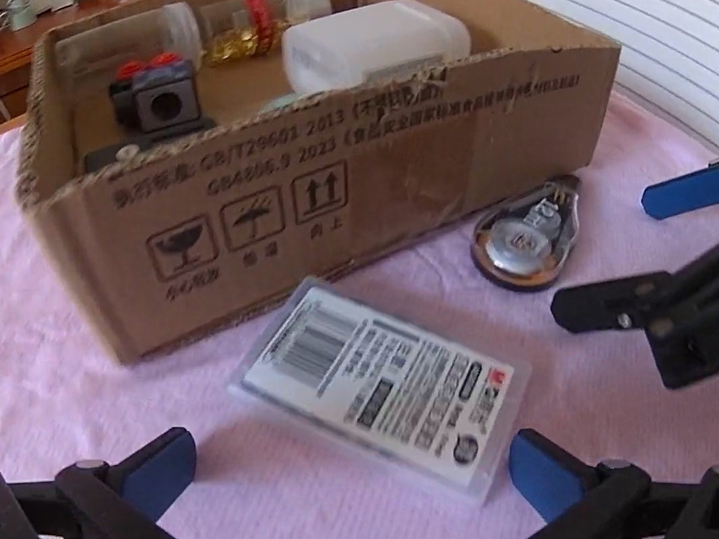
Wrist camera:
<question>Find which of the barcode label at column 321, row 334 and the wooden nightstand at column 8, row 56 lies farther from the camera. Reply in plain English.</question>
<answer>The wooden nightstand, it's more distant.</answer>
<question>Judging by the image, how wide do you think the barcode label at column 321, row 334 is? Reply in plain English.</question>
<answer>Somewhere near 1.9 centimeters.</answer>
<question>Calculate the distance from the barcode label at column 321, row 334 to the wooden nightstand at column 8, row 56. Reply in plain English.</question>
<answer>Estimated: 81.8 centimeters.</answer>
